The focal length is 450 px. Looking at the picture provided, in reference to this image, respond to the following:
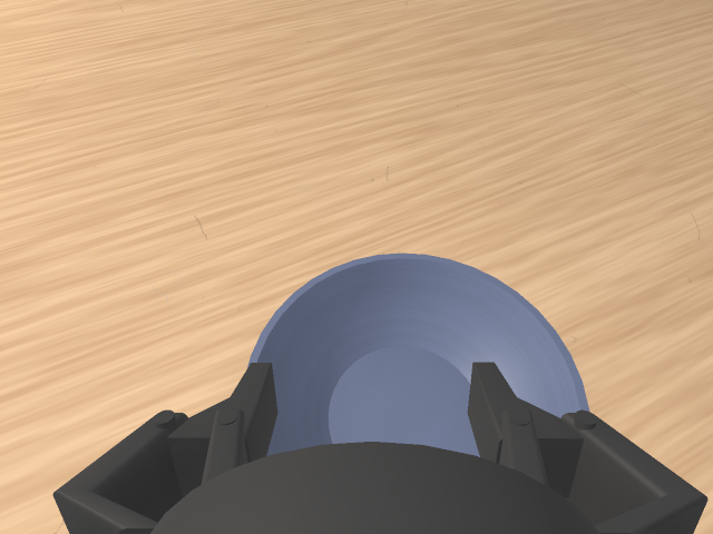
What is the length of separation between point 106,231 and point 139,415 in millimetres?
115

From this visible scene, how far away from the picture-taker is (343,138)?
301 mm

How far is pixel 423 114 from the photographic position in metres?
0.319

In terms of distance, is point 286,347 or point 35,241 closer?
point 286,347

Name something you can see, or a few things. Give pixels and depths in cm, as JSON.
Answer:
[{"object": "bowl", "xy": [406, 354], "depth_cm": 19.6}]

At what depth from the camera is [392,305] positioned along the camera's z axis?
197 millimetres

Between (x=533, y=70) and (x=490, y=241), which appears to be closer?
(x=490, y=241)

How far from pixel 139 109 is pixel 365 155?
172 mm

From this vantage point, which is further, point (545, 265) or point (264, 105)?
point (264, 105)

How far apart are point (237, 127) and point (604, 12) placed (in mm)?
365

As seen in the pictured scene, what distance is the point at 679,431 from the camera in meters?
0.179

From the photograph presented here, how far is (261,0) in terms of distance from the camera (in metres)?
0.444

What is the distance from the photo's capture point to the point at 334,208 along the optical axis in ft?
0.850

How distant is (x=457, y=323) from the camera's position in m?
0.193

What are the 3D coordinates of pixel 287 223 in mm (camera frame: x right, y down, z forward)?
(-39, -25, 252)

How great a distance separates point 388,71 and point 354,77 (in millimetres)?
28

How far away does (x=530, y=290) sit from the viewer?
0.222m

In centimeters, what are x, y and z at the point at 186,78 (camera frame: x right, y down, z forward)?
(-13.4, -14.9, 35.1)
